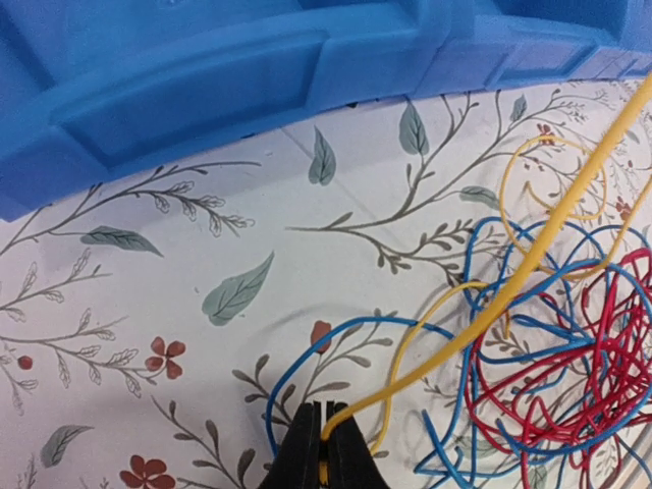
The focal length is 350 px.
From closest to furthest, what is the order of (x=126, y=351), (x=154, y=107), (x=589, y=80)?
(x=154, y=107) → (x=126, y=351) → (x=589, y=80)

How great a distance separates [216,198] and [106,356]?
71mm

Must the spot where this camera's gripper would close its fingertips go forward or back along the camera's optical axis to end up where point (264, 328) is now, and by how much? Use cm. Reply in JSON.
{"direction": "forward", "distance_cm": 2.0}

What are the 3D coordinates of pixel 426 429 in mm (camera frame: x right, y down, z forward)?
(38, 69, 111)

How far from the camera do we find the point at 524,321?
128 millimetres

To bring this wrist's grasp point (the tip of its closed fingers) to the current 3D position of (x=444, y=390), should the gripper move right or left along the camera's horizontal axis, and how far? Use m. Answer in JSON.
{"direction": "right", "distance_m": 0.045}

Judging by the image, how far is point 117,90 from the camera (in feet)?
0.224

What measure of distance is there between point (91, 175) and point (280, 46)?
6.7 cm

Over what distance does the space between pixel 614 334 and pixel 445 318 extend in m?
0.111

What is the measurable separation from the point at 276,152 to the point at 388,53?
6.0 centimetres

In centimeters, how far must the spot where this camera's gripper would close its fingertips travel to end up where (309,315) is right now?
3.6

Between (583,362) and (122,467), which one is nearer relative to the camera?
(122,467)

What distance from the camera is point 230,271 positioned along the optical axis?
0.118 meters

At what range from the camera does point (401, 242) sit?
0.427 feet

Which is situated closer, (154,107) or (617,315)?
(154,107)

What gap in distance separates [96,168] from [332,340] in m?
0.094

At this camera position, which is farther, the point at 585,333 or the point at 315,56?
the point at 585,333

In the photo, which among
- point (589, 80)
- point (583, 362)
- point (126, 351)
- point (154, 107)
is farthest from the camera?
point (589, 80)

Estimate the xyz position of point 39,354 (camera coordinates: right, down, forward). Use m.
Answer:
(-0.107, 0.043, 0.096)

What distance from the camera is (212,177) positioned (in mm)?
126

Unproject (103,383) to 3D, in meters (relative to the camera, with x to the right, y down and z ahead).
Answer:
(-0.077, 0.051, 0.099)

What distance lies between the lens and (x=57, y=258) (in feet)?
0.353

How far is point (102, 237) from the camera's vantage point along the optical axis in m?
0.113

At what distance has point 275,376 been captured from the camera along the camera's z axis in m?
0.110

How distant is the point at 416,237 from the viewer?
0.132 metres

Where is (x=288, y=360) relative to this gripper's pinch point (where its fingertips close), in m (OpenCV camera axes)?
(-0.012, -0.011, 0.018)

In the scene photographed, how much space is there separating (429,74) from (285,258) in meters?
0.083
